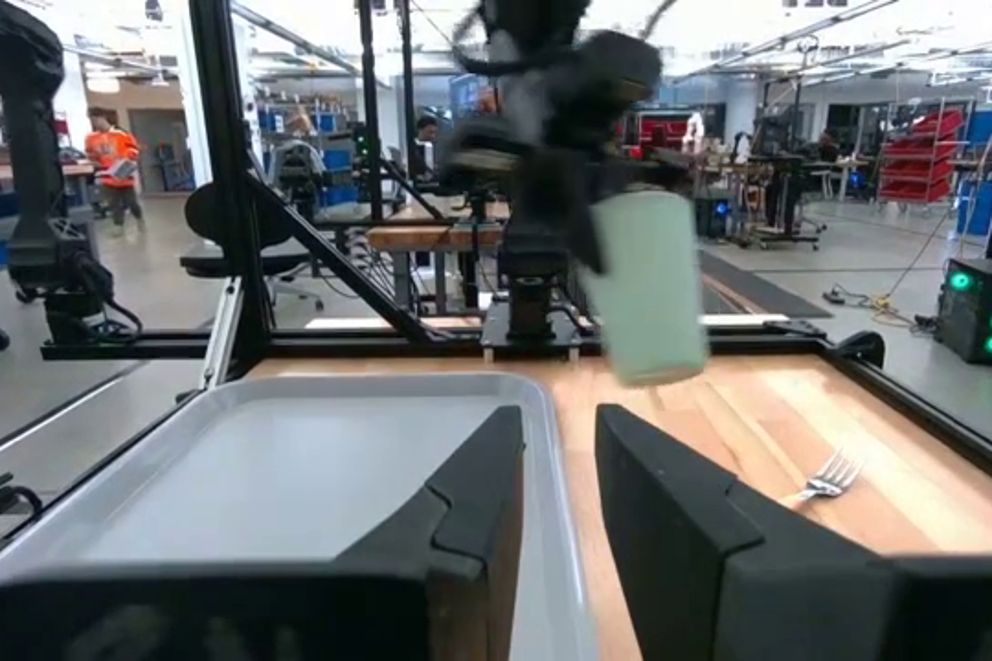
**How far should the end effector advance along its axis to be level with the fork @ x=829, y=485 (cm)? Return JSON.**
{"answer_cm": 29.0}

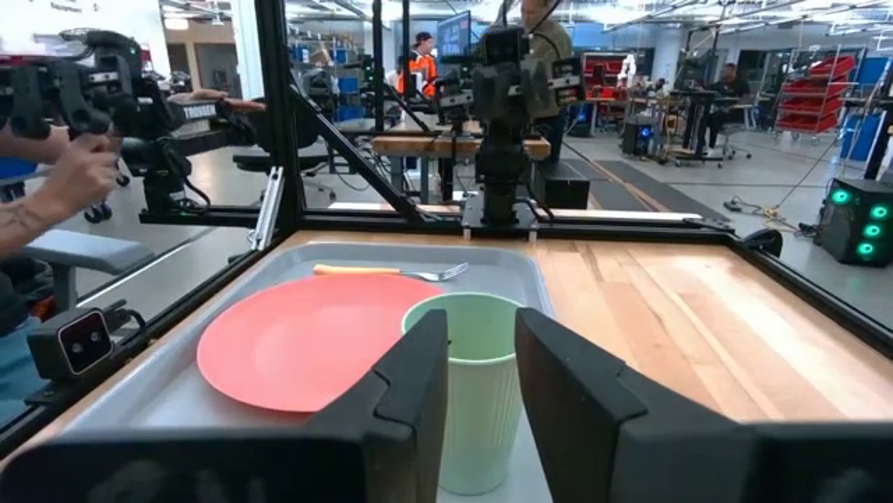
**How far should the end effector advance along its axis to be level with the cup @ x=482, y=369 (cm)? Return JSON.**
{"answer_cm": 11.2}

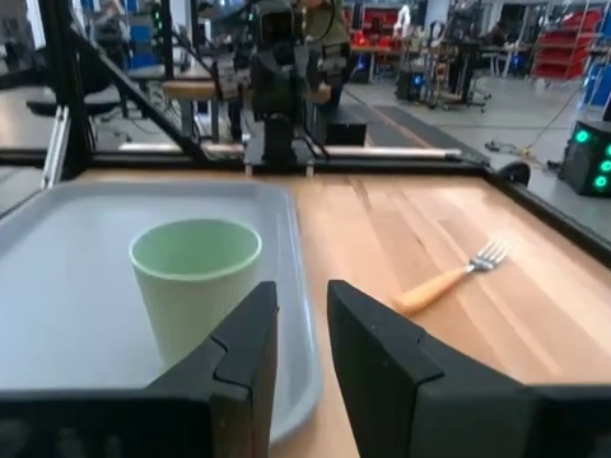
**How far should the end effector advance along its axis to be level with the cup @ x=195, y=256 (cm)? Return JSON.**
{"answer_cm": 17.1}

